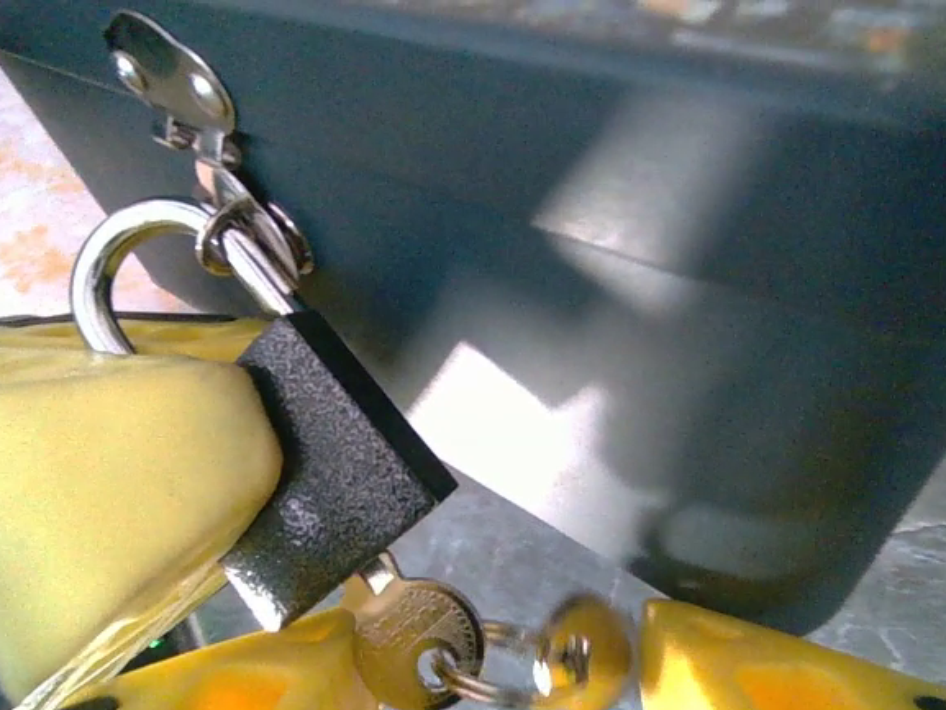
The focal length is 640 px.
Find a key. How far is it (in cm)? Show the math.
Pixel: (410, 618)
Opposite edges: (376, 697), (437, 583)
Size in the image = √((437 − 376)² + (697 − 583)²) = 129 px
True size ≈ 1.7 cm
Distance from the camera = focal length × true size / size in the image = 640 × 1.7 / 129 = 8.4 cm
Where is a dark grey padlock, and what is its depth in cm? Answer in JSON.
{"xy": [363, 479], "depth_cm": 7.2}
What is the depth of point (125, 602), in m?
0.066
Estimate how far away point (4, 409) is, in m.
0.062
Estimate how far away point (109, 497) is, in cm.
6.5
